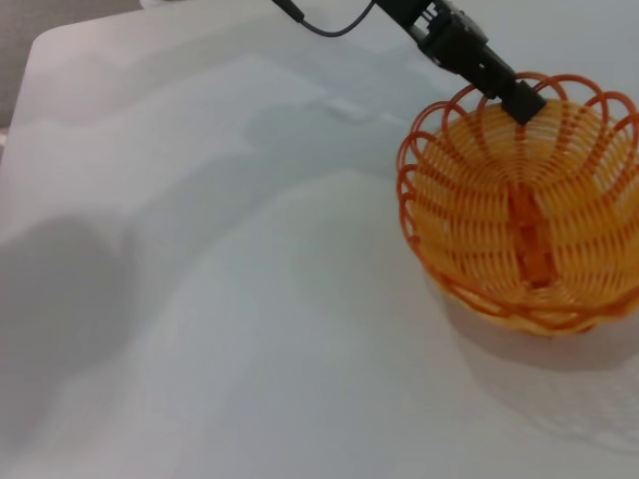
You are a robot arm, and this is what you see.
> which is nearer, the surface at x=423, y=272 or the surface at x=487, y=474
surface at x=487, y=474
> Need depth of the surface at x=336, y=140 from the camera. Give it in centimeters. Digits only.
49.8
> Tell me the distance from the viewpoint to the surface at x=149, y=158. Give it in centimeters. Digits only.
51.4
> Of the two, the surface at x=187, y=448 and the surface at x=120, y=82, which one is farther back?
surface at x=120, y=82
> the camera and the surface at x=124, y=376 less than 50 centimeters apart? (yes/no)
Yes.
